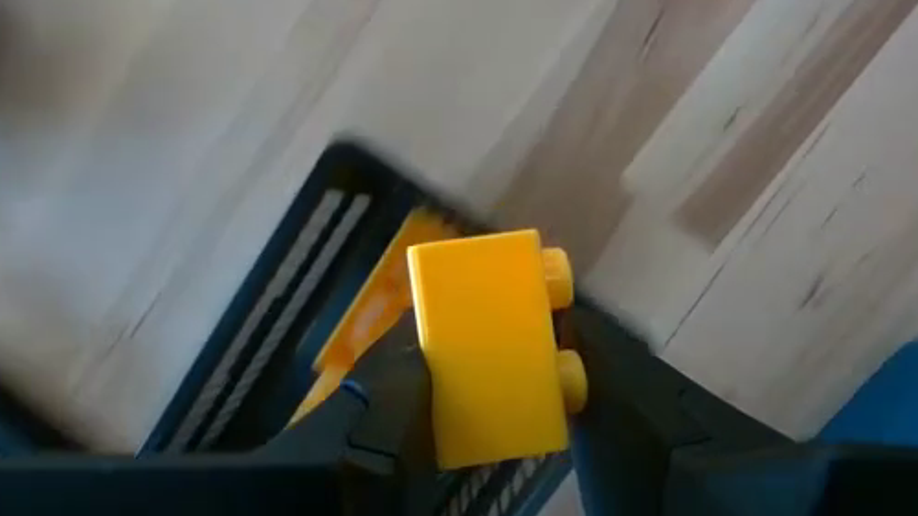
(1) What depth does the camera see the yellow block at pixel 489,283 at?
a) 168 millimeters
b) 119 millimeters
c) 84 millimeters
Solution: c)
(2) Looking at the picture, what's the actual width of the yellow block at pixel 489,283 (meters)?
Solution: 0.018 meters.
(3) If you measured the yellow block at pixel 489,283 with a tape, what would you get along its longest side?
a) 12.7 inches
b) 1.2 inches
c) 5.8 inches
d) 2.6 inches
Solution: b)
